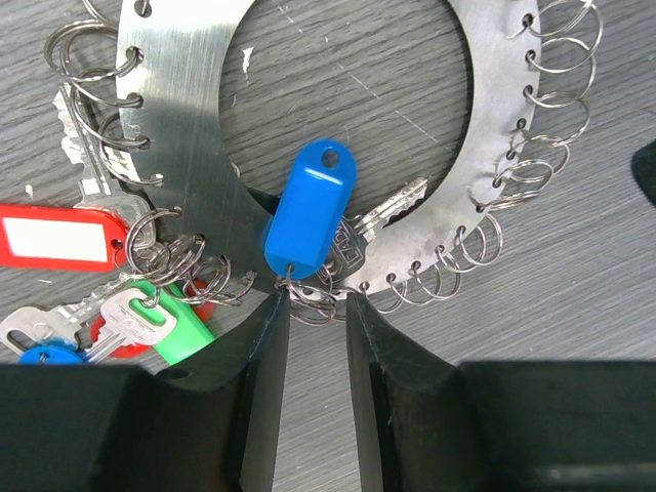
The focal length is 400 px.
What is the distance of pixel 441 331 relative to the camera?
0.639 ft

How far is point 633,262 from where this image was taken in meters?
0.20

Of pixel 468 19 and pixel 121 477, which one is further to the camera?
pixel 468 19

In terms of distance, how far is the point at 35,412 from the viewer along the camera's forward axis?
3.2 cm

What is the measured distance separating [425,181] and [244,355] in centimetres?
9.8

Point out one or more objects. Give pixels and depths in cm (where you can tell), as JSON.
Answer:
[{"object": "small split ring", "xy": [313, 299]}, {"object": "silver key", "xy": [384, 210], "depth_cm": 14.8}, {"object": "red tag", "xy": [56, 236], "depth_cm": 13.0}, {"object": "blue tag", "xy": [310, 205], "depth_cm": 13.3}, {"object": "green-capped key", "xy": [178, 329], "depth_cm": 15.5}, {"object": "blue-capped key", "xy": [46, 354], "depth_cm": 14.7}]

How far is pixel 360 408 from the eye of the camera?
9.6 cm

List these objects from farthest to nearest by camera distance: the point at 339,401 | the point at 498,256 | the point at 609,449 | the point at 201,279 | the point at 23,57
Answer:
the point at 339,401, the point at 498,256, the point at 201,279, the point at 23,57, the point at 609,449

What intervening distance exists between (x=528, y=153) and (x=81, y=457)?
0.569ft

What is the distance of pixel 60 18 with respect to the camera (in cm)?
10.8

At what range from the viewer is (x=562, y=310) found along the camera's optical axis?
208 mm

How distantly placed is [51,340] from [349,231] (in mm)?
118

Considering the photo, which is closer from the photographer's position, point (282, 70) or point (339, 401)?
point (282, 70)

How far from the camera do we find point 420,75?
0.14 meters

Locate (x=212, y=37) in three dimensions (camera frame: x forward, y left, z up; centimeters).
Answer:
(11.3, 3.1, 6.1)

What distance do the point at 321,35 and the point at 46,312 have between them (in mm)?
134

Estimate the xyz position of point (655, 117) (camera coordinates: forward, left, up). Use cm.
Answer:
(16.6, -13.8, 5.5)

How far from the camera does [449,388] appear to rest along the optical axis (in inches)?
1.58
